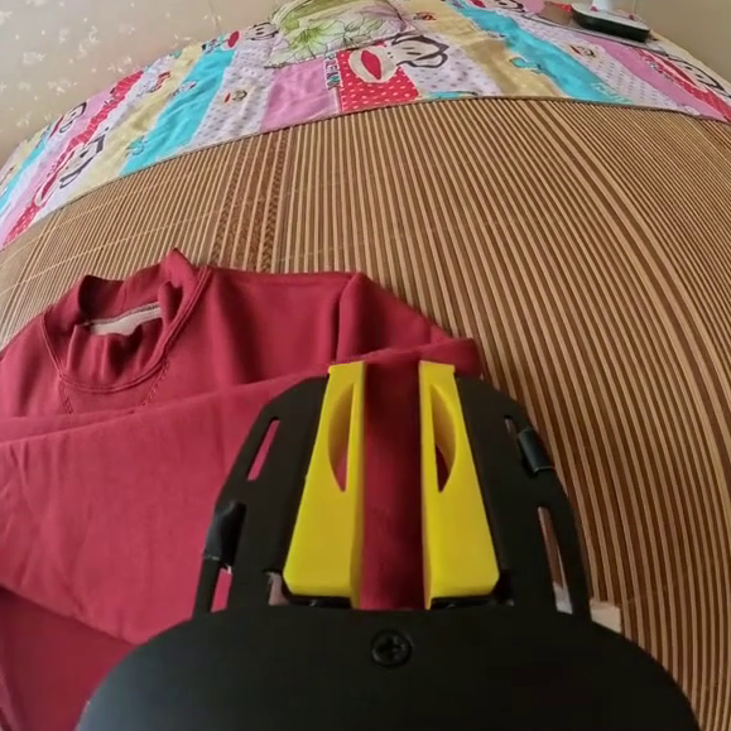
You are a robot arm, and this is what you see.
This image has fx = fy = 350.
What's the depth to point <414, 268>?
282 millimetres
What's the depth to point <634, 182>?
294 millimetres
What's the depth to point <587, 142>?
334 millimetres
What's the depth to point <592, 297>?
244 millimetres
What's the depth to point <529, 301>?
251 millimetres
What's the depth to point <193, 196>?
390 millimetres
